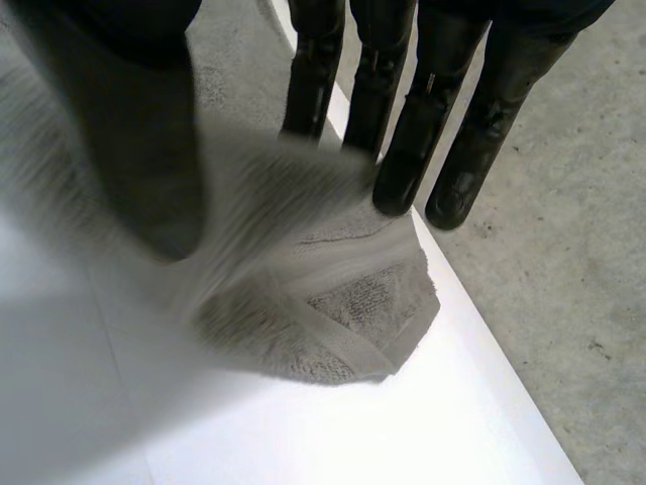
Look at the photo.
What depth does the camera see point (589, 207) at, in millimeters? Roughly 515 millimeters
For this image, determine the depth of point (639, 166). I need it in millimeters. Roughly 490 millimeters
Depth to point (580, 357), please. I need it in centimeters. Roughly 51.6 centimeters
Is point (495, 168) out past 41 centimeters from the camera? Yes
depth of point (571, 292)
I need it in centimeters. Roughly 52.3 centimeters
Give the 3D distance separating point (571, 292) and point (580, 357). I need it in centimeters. Roughly 8.4 centimeters
